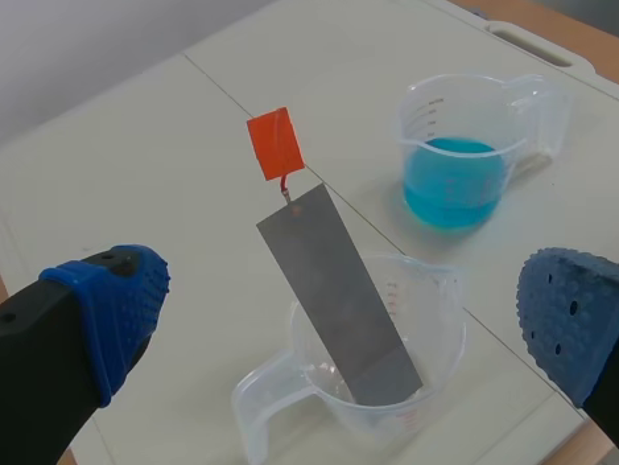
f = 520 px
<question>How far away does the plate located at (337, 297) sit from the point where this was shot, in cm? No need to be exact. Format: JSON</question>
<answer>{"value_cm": 30}</answer>
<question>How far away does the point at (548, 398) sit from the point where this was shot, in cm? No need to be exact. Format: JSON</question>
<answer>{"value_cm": 32}</answer>
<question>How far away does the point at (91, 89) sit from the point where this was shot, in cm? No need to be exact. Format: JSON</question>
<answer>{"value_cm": 71}</answer>
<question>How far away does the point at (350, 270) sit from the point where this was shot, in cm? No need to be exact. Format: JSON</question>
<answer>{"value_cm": 30}</answer>
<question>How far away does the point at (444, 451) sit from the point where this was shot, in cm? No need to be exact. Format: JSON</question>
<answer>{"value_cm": 31}</answer>
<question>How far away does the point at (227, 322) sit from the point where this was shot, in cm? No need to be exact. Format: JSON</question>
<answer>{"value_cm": 38}</answer>
